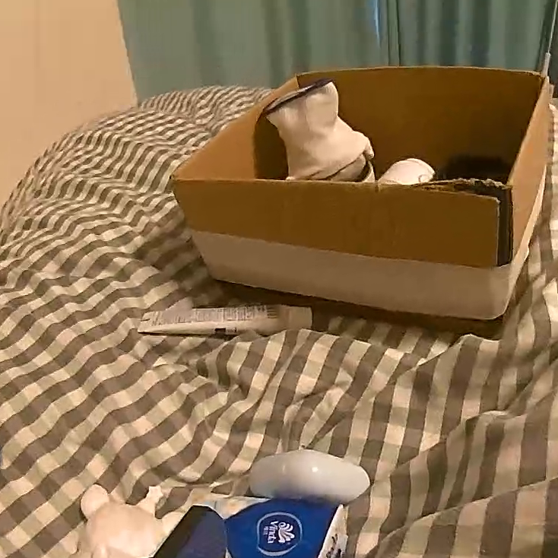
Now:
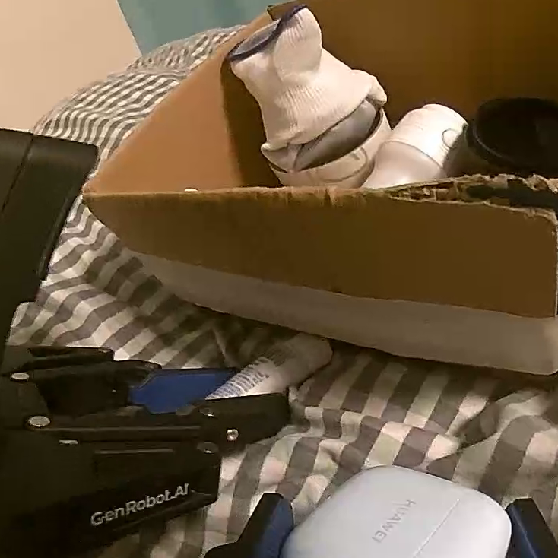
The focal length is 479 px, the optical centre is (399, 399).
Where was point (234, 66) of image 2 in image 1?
[270, 117]
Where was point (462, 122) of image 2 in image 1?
[433, 171]
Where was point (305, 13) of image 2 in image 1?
[330, 85]
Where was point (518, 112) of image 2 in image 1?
[469, 167]
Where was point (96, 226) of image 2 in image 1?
[144, 219]
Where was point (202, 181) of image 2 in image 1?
hidden
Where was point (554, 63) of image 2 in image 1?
[496, 135]
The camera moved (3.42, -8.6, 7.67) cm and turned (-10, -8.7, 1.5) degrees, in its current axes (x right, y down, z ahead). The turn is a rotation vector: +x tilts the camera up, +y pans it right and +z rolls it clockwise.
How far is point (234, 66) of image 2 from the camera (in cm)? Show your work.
Same point in image 1: (270, 117)
Lens distortion: too large to triangulate
Estimated depth ≈ 21.1 cm
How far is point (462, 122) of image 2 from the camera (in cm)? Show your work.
Same point in image 1: (433, 171)
Lens distortion: too large to triangulate
Estimated depth ≈ 22.8 cm
